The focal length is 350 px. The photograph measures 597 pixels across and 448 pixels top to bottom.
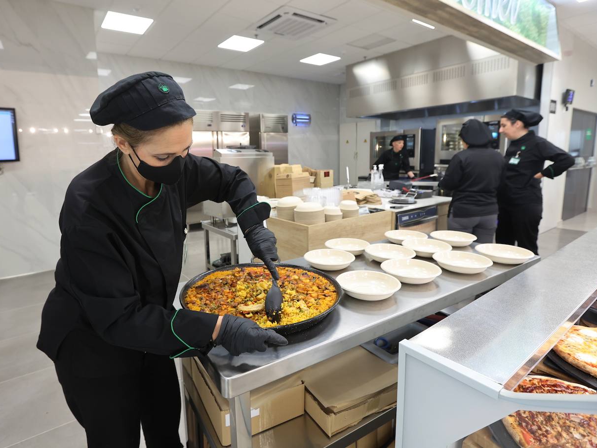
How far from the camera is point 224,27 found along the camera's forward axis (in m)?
5.43

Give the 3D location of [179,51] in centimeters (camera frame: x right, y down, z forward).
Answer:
(-222, -322, 660)

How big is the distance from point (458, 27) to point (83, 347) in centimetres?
253

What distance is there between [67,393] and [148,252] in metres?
0.60

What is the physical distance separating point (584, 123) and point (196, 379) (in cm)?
880

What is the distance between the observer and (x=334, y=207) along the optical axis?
2.91 m

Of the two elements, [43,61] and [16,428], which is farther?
[43,61]

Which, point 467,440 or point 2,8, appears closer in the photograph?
point 467,440

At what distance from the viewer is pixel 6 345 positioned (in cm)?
287

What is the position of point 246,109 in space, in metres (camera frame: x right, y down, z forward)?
(-1.24, -2.73, 8.49)

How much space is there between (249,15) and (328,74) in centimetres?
410

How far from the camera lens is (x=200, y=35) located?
576 cm

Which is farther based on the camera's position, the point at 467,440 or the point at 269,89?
the point at 269,89

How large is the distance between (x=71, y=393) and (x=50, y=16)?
5021mm

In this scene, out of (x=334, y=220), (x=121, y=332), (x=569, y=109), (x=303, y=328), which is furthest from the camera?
(x=569, y=109)

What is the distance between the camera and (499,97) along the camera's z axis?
5329 millimetres

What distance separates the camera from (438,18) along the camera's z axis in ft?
6.56

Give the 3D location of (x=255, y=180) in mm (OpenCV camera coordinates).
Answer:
(-618, -630, 5088)

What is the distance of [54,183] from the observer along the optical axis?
4.70 metres

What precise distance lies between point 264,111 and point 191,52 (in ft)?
8.01

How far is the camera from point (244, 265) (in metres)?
1.62

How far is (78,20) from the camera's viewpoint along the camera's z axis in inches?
179

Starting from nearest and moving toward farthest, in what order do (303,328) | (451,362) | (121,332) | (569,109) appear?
(451,362)
(121,332)
(303,328)
(569,109)
